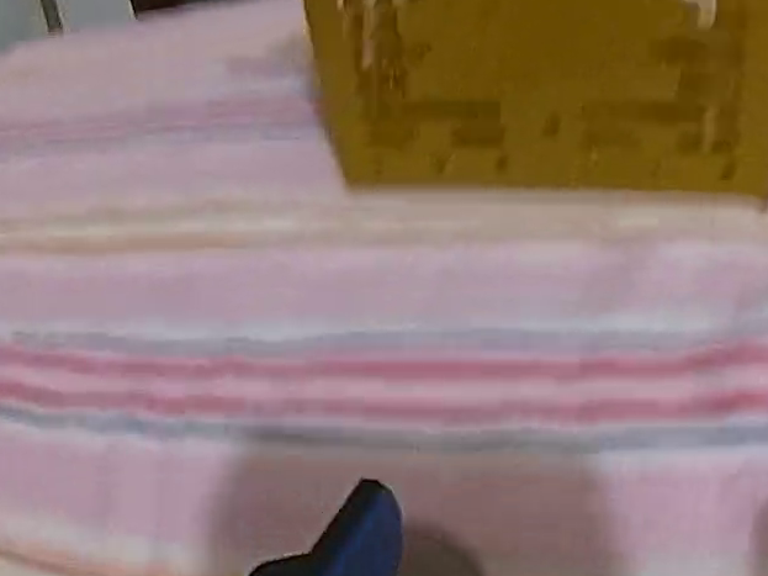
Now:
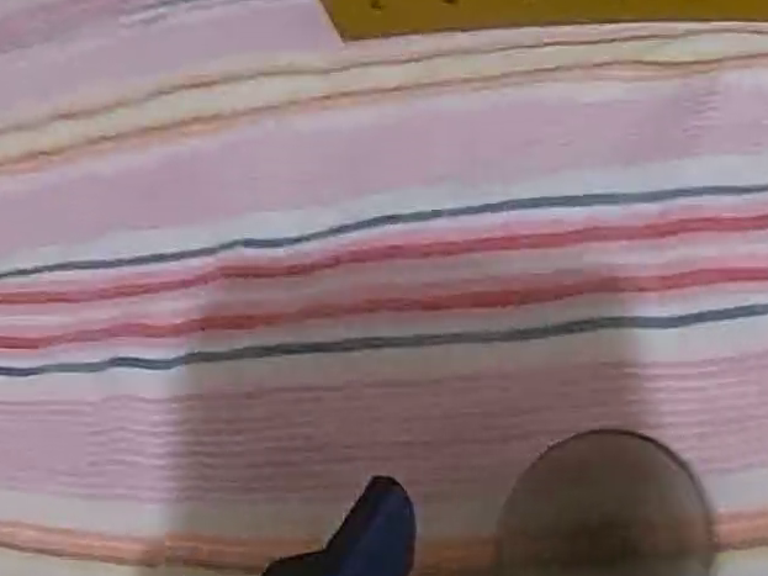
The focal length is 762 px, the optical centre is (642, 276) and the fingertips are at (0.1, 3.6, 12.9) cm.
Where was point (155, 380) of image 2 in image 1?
[155, 444]
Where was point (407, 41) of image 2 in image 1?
[400, 193]
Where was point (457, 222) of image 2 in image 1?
[421, 345]
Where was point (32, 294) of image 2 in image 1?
[58, 357]
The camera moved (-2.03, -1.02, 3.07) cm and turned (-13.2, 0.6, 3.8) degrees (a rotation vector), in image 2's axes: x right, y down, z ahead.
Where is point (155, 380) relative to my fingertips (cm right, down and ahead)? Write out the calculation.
In image 1: (155, 444)
Lens distortion: too large to triangulate
Depth by eye ≈ 14.6 cm
Right of the camera ≈ -11.0 cm
Down from the camera ≈ 2.4 cm
From the fingertips = (right, down, depth) - fingertips = (-11.0, 2.4, 14.6) - (0.1, 3.6, 12.9) = (-11.1, -1.2, 1.7) cm
Between the fingers? no
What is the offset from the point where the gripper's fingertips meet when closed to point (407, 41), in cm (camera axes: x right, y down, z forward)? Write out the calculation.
In image 1: (400, 193)
Lens distortion: too large to triangulate
Depth by eye ≈ 20.6 cm
Right of the camera ≈ -6.8 cm
Down from the camera ≈ -6.8 cm
From the fingertips = (right, down, depth) - fingertips = (-6.8, -6.8, 20.6) - (0.1, 3.6, 12.9) = (-6.9, -10.4, 7.7) cm
Between the fingers? no
